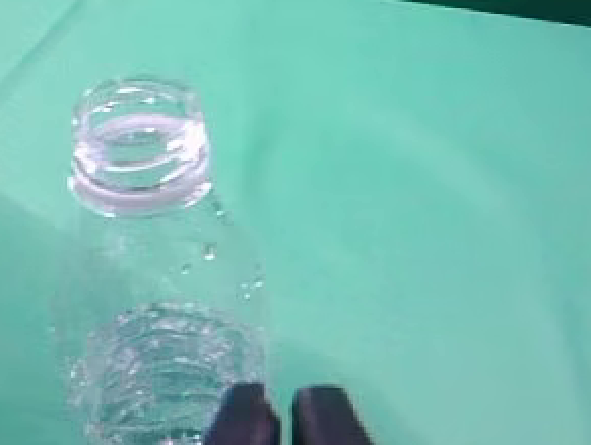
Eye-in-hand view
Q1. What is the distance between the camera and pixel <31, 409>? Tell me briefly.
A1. From the lens, pixel <31, 409> is about 38.5cm away.

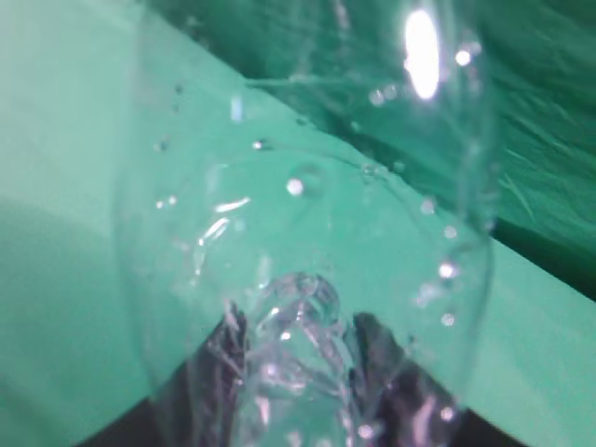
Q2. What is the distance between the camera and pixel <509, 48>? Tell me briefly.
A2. From the lens, pixel <509, 48> is about 33.9cm away.

